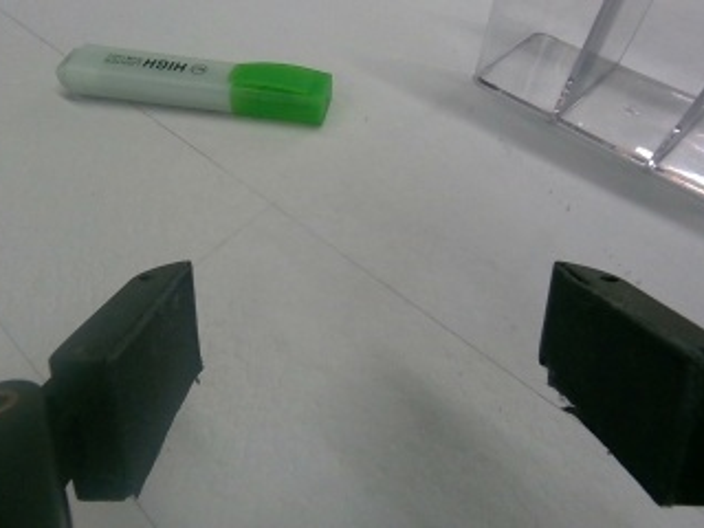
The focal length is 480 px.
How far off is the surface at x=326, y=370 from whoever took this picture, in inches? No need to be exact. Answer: 6 inches
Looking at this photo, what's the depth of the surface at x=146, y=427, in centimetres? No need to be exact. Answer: 7 centimetres
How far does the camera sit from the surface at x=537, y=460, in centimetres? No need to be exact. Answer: 13 centimetres
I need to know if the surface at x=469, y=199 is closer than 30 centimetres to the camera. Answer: yes
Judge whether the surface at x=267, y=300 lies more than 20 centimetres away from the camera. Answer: no
